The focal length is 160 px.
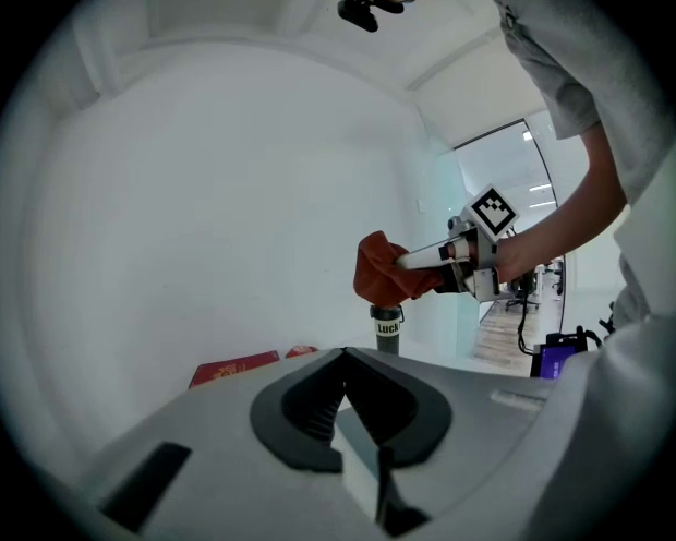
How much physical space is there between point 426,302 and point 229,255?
101.4cm

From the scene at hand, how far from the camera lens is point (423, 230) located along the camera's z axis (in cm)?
101.0

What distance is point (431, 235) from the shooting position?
105.8 centimetres

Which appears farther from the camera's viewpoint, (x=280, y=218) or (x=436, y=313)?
(x=436, y=313)

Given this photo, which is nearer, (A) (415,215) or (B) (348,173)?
(B) (348,173)

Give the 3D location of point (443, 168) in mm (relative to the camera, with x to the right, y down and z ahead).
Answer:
(1036, -1006, 1310)

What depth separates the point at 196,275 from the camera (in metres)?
0.420

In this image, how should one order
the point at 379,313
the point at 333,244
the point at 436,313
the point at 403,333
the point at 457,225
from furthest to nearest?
the point at 436,313
the point at 403,333
the point at 333,244
the point at 379,313
the point at 457,225

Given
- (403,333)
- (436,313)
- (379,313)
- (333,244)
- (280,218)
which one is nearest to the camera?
(379,313)

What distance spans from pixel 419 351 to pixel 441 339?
70.3 cm

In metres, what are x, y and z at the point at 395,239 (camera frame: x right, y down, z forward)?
(0.311, -0.169, 0.859)

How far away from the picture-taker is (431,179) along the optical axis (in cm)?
113.8

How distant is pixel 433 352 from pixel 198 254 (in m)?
0.840

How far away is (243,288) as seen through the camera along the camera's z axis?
1.616 feet

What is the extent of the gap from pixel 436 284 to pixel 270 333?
527 mm

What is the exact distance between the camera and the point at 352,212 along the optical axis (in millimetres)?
725

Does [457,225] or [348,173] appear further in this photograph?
[348,173]

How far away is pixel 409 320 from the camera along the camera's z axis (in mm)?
822

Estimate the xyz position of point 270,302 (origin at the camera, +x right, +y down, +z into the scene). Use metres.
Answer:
(-0.230, 0.111, 0.536)

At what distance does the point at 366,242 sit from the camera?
0.847 feet

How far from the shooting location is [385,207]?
0.834m

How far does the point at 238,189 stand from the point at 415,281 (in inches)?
24.12

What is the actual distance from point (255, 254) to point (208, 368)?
15.96 inches
